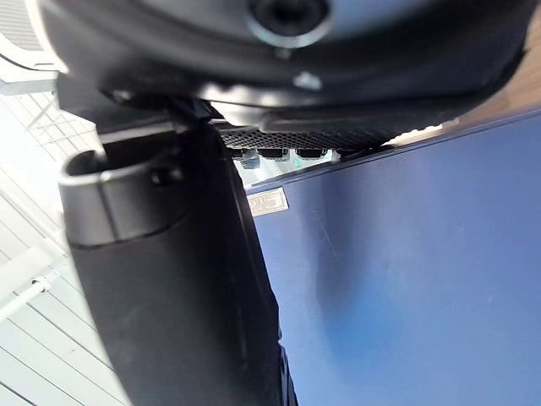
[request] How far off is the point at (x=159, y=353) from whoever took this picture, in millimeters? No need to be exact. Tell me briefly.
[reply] 68 millimeters or so.
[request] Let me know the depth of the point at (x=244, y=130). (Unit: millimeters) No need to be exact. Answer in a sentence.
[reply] The depth is 82 millimeters.
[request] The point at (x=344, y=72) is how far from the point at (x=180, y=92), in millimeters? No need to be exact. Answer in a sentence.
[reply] My estimate is 34 millimeters.
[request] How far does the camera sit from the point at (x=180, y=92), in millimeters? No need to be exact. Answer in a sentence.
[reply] That's 49 millimeters.
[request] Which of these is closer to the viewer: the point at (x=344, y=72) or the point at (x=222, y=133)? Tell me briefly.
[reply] The point at (x=344, y=72), by the look of it.
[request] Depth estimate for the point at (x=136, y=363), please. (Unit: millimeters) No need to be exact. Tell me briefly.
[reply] Close to 72 millimeters.
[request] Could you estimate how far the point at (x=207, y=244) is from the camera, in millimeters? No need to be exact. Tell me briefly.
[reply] Somewhere near 61 millimeters.
